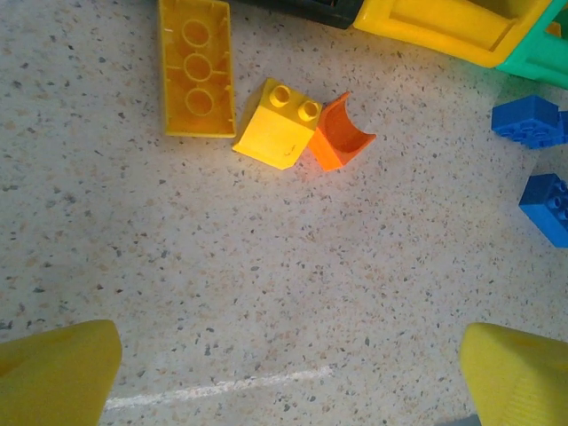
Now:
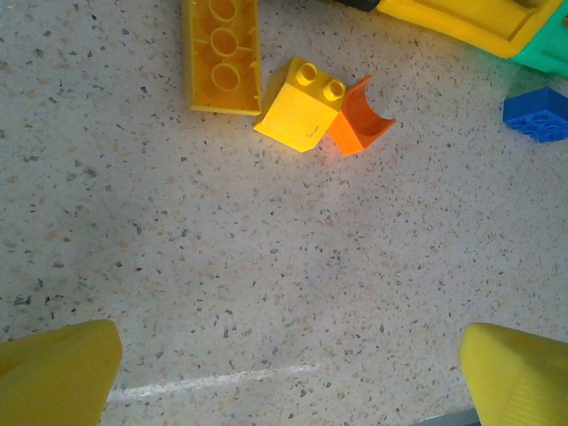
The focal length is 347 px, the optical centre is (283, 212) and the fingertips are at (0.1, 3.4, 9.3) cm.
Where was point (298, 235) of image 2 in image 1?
[279, 252]
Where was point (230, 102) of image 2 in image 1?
[204, 126]
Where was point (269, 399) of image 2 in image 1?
[252, 414]
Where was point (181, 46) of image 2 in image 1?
[157, 71]
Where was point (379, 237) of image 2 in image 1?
[363, 250]
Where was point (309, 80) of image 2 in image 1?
[282, 102]
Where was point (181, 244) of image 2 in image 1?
[161, 265]
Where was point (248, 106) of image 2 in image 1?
[223, 130]
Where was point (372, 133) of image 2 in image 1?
[352, 149]
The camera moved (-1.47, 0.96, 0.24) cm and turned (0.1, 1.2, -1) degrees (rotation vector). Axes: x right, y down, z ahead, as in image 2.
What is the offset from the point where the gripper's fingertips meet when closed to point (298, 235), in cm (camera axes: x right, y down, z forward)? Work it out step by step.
Same point in image 1: (279, 252)
Lens distortion: small
Corrected for the turn = (279, 252) rotated by (-0.1, -1.2, 1) degrees = (271, 252)
Disparity in x = 271 - 298 = -27 px
Pixels from centre = 271 - 283 = -12 px
Depth = (focal length * move right - pixels from centre * move ahead) / disparity = (347 * (-1.47) - (-12) * 0.24) / (-27) = (-510.09 - (-2.88)) / (-27) = -507.21 / (-27) = 18.8 cm
Right of the camera = (x - centre x) * depth / focal length = (298 - 283) * 18.8 / 347 = 0.8 cm
Down from the camera = (y - centre y) * depth / focal length = (235 - 212) * 18.8 / 347 = 1.2 cm
From the fingertips = (right, down, depth) - fingertips = (0.8, 1.2, 18.8) - (0.1, 3.4, 9.3) = (0.7, -2.2, 9.5) cm
Between the fingers? no
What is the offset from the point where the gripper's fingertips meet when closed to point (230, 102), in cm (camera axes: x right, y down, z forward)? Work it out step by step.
Same point in image 1: (204, 126)
Lens distortion: small
Corrected for the turn = (204, 126) rotated by (-0.1, -1.2, 1) degrees = (198, 125)
Disparity in x = 198 - 230 = -32 px
Pixels from centre = 198 - 283 = -85 px
Depth = (focal length * move right - pixels from centre * move ahead) / disparity = (347 * (-1.47) - (-85) * 0.24) / (-32) = (-510.09 - (-20.4)) / (-32) = -489.69 / (-32) = 15.3 cm
Right of the camera = (x - centre x) * depth / focal length = (230 - 283) * 15.3 / 347 = -2.3 cm
Down from the camera = (y - centre y) * depth / focal length = (102 - 212) * 15.3 / 347 = -4.9 cm
From the fingertips = (right, down, depth) - fingertips = (-2.3, -4.9, 15.3) - (0.1, 3.4, 9.3) = (-2.4, -8.3, 6.0) cm
Between the fingers? no
